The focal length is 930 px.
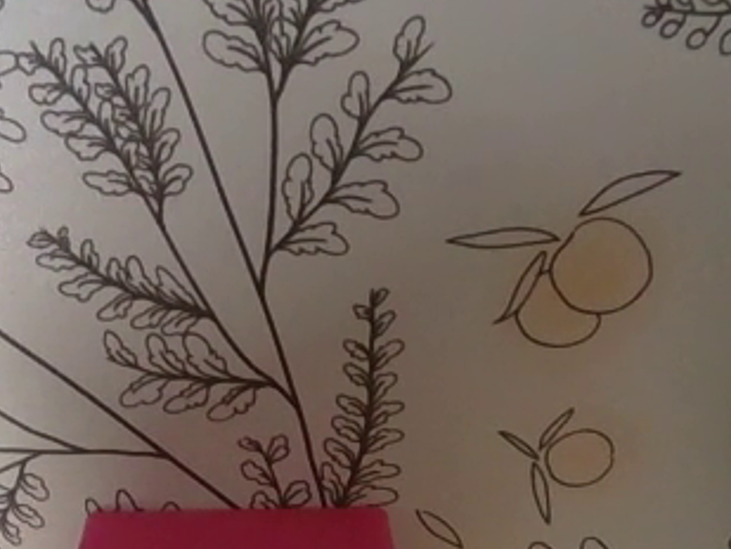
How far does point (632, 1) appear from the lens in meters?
0.08

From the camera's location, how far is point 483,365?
0.298 feet

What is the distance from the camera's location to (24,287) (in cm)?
8.3

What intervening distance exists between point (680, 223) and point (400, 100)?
2.8 centimetres

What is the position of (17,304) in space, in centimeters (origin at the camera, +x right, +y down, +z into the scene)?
(-3.3, 0.3, 8.4)

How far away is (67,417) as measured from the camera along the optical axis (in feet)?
0.29

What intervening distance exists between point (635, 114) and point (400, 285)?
2.4 cm

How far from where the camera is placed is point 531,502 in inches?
3.82

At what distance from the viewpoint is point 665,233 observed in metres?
0.09

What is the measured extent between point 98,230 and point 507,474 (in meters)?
0.05

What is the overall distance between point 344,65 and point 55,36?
2.4cm

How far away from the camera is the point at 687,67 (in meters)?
0.08

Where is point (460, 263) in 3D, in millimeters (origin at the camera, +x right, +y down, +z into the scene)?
(8, -1, 87)

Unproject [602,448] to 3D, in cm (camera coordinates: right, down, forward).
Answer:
(2.3, 1.7, 9.5)

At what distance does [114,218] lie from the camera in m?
0.08

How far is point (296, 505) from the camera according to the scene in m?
0.10

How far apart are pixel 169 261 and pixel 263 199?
1.0cm
